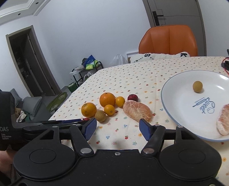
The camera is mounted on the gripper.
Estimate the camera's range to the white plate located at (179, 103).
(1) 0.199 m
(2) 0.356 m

1

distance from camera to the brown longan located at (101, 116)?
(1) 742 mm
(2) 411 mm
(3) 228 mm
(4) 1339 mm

3

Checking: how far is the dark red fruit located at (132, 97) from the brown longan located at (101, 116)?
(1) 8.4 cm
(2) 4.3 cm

1

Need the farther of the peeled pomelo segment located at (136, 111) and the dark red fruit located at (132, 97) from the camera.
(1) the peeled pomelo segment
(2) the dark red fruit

2

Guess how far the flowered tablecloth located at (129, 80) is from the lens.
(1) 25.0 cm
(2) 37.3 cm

2

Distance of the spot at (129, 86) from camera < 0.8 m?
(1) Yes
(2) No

1

